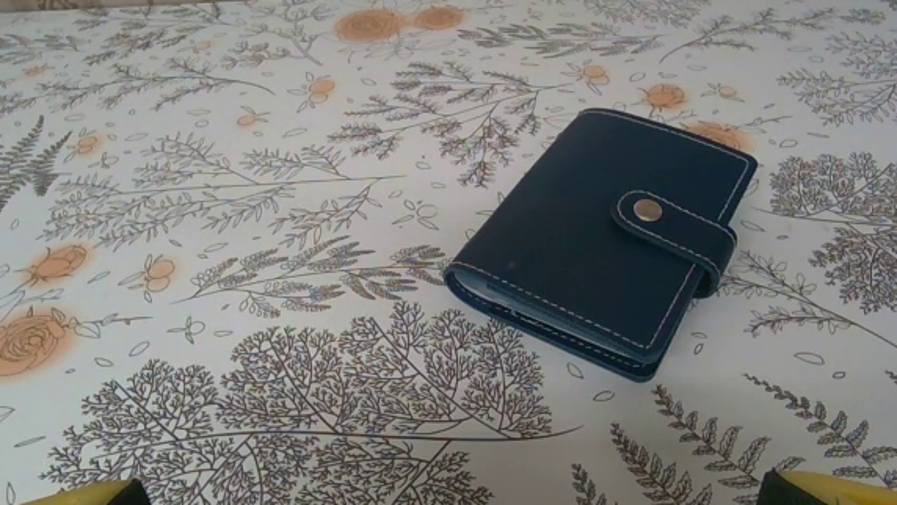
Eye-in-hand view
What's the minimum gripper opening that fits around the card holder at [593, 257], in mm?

~77 millimeters

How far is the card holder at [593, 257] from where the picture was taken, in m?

~0.202 meters

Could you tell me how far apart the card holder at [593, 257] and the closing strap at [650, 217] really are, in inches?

~1.0 inches

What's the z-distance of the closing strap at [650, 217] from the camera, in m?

~0.208 meters

